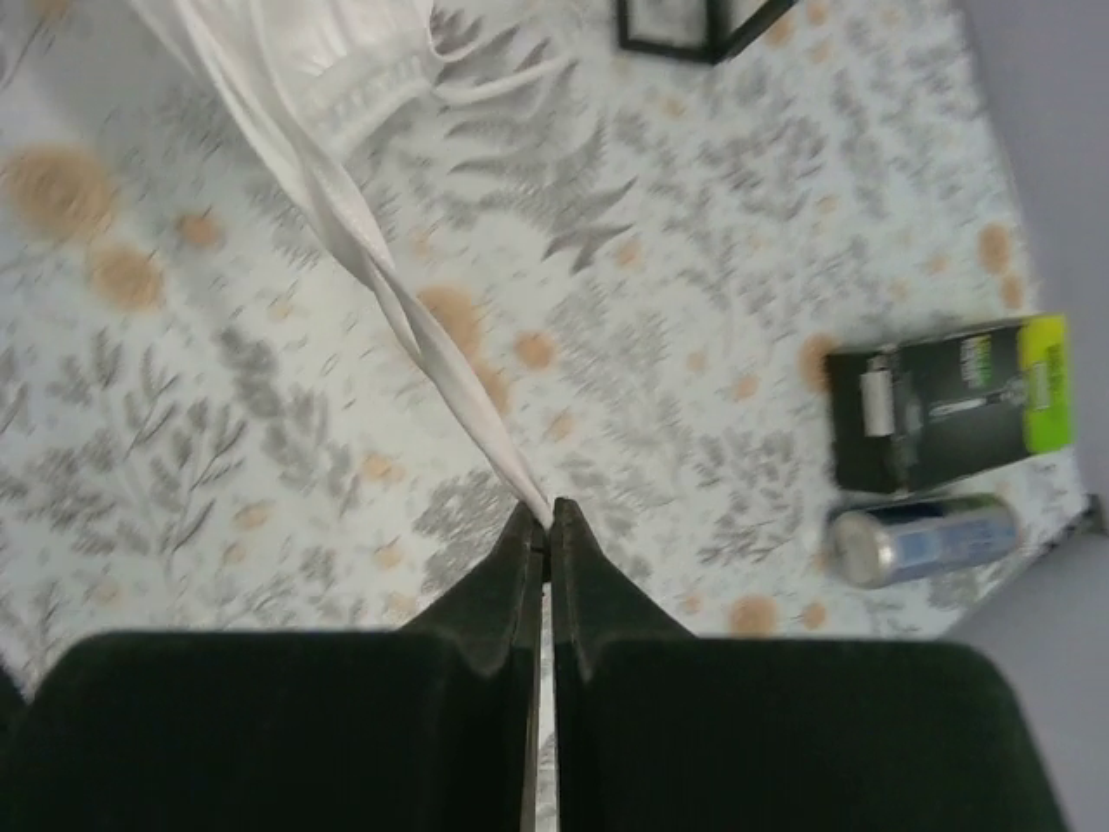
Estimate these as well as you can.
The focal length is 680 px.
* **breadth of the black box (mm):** 94
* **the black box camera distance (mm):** 434
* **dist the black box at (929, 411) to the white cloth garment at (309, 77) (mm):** 399
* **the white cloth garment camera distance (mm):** 272
